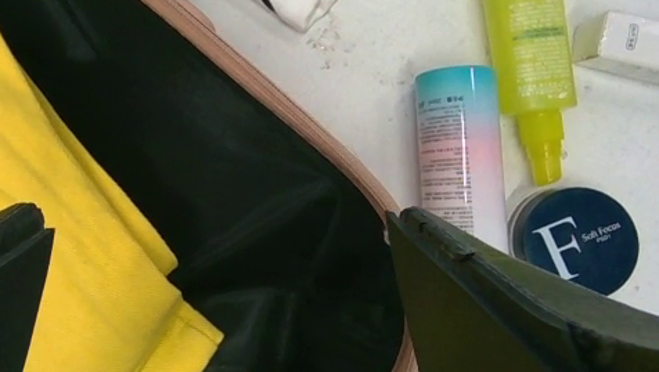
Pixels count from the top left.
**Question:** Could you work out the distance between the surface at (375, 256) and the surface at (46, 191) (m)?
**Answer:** 0.158 meters

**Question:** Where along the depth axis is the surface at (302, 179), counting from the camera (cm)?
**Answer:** 31.7 centimeters

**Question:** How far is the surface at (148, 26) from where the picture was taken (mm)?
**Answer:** 292 millimeters

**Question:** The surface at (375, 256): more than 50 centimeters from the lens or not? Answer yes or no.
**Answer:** no

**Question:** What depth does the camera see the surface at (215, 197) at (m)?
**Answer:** 0.331 meters

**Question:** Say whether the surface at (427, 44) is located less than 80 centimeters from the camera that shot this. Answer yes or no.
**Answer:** yes

